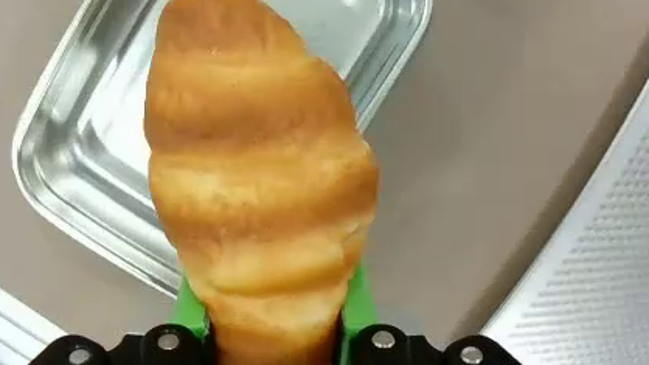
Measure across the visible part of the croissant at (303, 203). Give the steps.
True size: about 4.4 cm
Opposite edges: (165, 233), (378, 188)
Apparent size = sqrt((378 - 165)^2 + (233 - 188)^2) = 218 px
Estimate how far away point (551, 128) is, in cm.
28.8
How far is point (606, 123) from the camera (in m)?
0.287
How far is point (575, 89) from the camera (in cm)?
28.5
